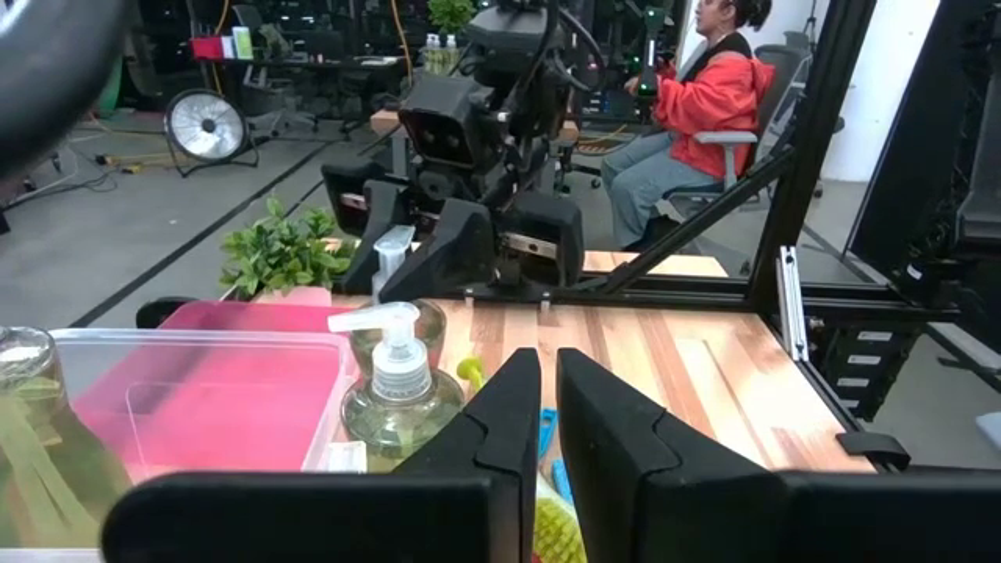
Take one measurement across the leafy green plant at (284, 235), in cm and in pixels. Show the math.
True size ≈ 9.8 cm
Edge pixels: (281, 204), (290, 290)
Size in pixels = √((290 − 281)² + (290 − 204)²) = 86 px
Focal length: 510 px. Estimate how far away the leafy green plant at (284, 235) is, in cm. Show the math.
Depth = focal length × true size ÷ size in pixels = 510 × 9.8 ÷ 86 = 58.1 cm
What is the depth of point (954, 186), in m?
0.627
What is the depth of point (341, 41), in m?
3.468
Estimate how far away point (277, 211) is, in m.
0.559
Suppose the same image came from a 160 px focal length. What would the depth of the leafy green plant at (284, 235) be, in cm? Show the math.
Depth = focal length × true size ÷ size in pixels = 160 × 9.8 ÷ 86 = 18.2 cm
